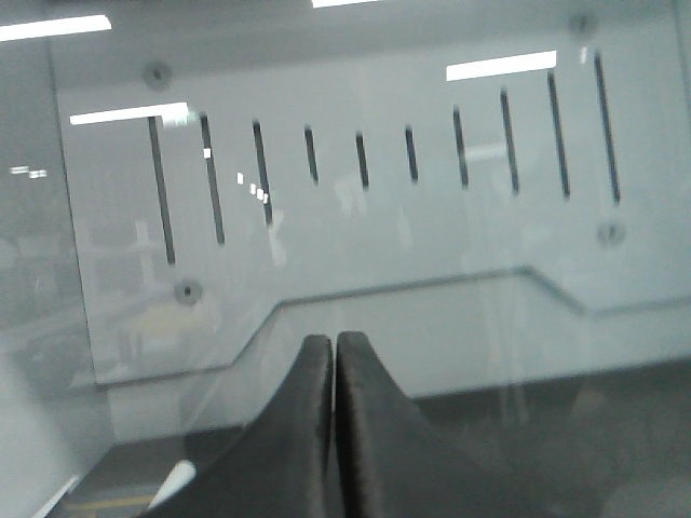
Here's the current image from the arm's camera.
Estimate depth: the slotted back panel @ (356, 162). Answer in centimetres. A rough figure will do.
~104 centimetres.
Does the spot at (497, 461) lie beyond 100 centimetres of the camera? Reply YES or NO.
NO.
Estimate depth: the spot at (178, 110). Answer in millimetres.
~1021 millimetres.
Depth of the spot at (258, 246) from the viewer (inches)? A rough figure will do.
~41 inches.
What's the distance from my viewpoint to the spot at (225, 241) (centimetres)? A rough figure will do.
~103 centimetres.
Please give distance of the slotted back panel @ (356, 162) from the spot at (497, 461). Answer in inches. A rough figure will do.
~23 inches.
